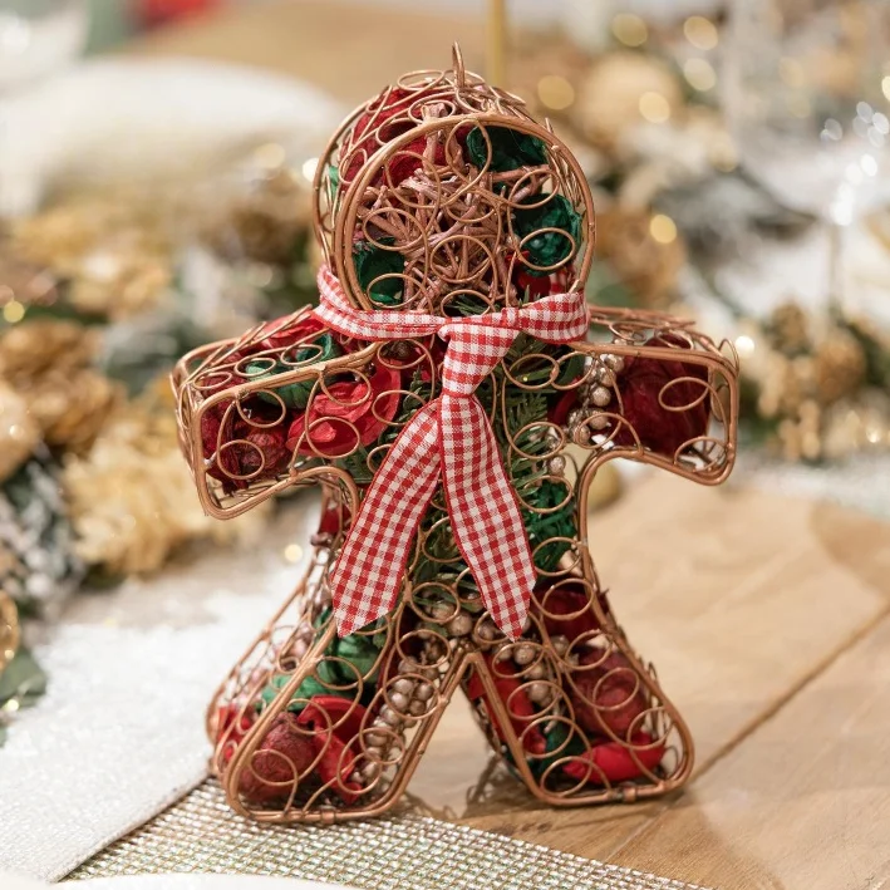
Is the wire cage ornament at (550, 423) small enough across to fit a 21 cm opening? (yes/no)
Yes.
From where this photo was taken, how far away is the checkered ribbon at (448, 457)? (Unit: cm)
55.8 cm.
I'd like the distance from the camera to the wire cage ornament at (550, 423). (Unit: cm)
57.4 cm.
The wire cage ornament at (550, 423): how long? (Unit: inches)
7.9 in.
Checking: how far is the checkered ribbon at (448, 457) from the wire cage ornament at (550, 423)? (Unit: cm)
3.2 cm.
